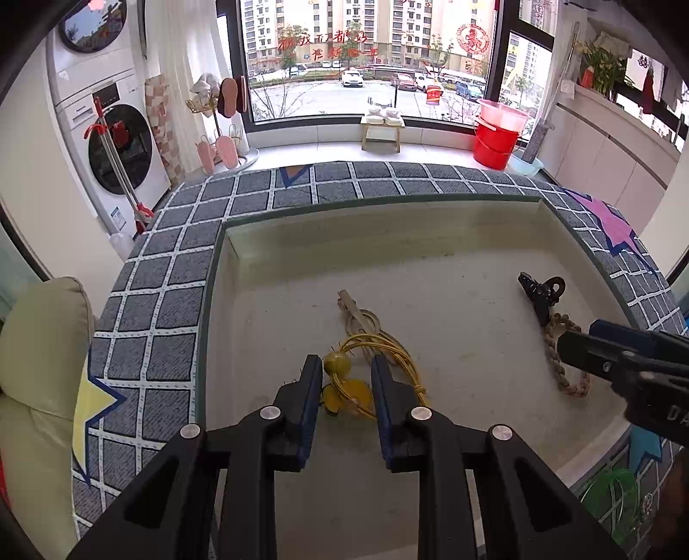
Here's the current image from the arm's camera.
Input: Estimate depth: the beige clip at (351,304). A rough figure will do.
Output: 16 centimeters.
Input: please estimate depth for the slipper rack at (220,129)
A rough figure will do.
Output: 127 centimeters.
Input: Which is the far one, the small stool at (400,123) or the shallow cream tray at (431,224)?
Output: The small stool.
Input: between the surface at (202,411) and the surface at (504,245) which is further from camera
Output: The surface at (504,245).
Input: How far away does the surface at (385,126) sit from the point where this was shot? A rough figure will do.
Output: 139 centimeters.
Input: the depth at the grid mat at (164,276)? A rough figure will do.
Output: 18 centimeters.
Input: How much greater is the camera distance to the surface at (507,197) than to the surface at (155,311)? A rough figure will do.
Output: 3 centimeters.
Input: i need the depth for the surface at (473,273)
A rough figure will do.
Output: 18 centimeters.
